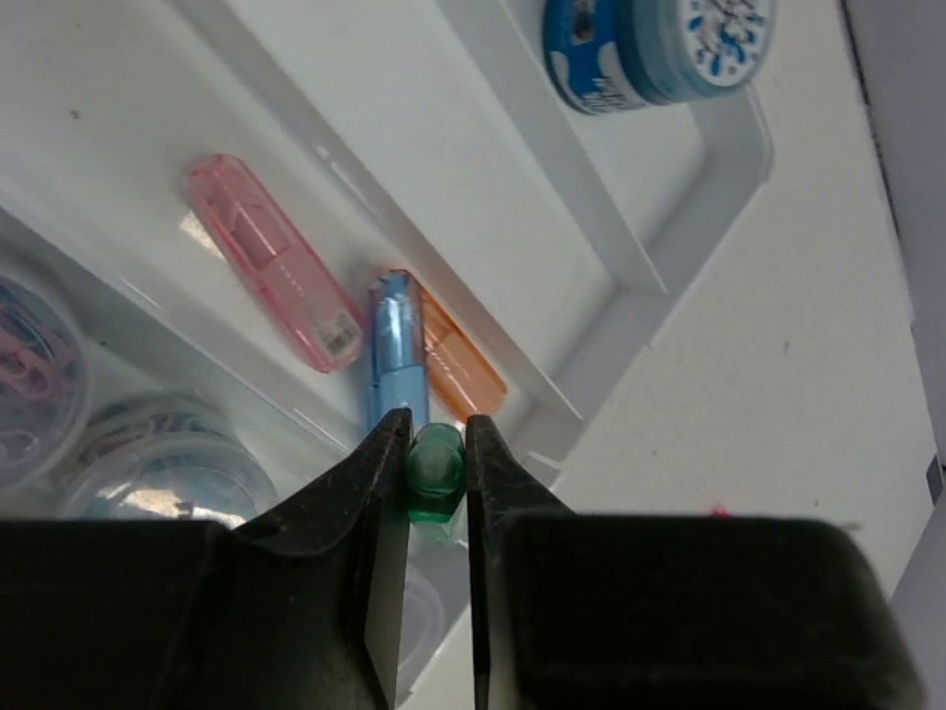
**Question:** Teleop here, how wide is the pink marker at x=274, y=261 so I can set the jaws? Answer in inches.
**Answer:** 1.1 inches or so.

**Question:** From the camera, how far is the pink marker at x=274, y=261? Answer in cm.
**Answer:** Maybe 20.4 centimetres.

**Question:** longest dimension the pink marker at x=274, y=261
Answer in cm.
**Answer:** Looks like 8.6 centimetres.

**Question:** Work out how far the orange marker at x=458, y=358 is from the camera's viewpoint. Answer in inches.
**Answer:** Roughly 9.9 inches.

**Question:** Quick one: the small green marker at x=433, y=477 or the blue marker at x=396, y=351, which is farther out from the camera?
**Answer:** The blue marker sits farther back.

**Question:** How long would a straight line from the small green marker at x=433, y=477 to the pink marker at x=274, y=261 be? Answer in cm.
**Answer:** It's about 11.7 centimetres.

